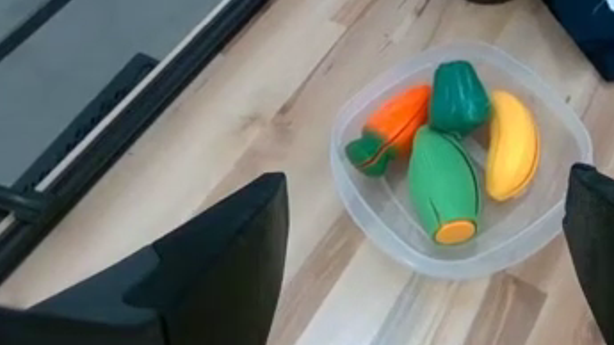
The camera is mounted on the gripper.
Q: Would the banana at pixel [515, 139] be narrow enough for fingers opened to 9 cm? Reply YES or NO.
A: YES.
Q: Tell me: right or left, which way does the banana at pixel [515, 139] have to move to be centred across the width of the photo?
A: left
